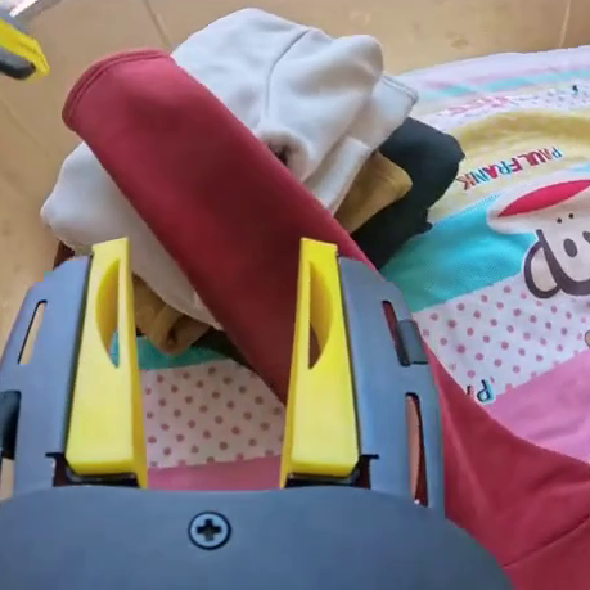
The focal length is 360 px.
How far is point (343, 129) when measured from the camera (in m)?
0.215

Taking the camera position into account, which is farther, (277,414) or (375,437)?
(277,414)

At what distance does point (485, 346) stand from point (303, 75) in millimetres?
269

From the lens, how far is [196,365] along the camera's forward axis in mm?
331

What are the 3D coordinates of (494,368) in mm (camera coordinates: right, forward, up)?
(179, 301, -67)

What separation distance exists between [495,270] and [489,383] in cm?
10.9

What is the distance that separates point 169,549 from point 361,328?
0.064 meters

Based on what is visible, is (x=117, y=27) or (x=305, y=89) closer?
(x=305, y=89)

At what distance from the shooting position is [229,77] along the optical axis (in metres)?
0.213

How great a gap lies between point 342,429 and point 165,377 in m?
0.294

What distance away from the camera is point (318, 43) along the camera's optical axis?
22.6 cm

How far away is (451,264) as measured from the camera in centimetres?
34.6

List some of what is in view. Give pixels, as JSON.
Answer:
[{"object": "red long sleeve", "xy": [582, 549]}]

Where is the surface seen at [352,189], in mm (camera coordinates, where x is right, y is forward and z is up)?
(46, 269, 79)

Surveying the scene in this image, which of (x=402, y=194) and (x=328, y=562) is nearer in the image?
(x=328, y=562)

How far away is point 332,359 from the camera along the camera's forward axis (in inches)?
3.24

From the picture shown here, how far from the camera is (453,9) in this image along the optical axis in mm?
690

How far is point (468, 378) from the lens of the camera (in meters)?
0.301
